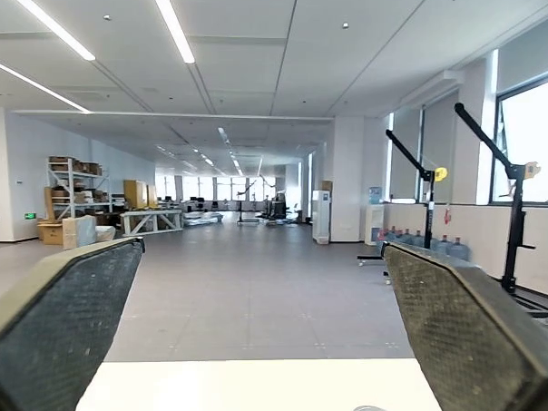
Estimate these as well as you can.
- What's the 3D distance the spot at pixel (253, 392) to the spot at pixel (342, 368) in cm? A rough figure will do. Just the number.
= 15
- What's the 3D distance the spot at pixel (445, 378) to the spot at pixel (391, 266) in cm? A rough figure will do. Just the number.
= 4
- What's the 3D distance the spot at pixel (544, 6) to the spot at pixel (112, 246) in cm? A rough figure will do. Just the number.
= 349
